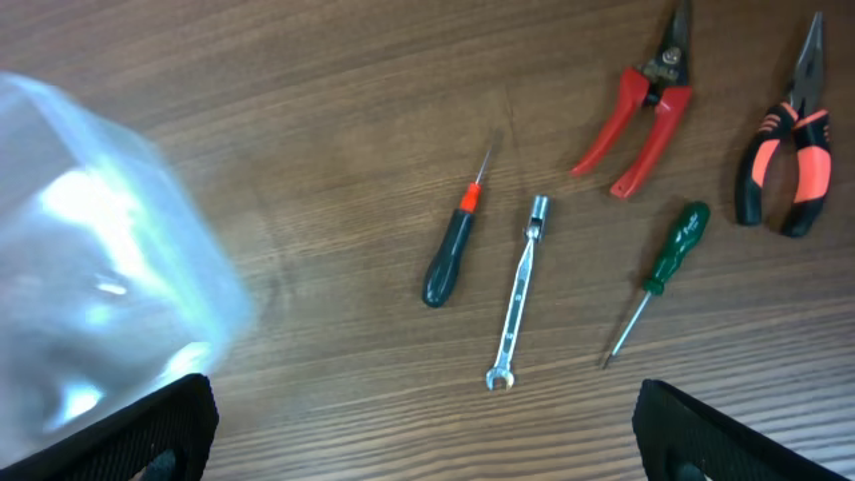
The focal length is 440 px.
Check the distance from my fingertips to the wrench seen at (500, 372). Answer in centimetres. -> ~24.2 centimetres
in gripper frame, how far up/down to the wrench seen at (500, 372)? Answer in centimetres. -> Down: 15.2 centimetres
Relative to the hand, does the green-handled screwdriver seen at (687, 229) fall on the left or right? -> Right
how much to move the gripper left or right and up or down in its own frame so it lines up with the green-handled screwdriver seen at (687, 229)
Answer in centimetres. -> Right: 18.4 centimetres and down: 4.8 centimetres
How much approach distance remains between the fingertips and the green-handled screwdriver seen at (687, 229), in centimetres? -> ~20.8 centimetres
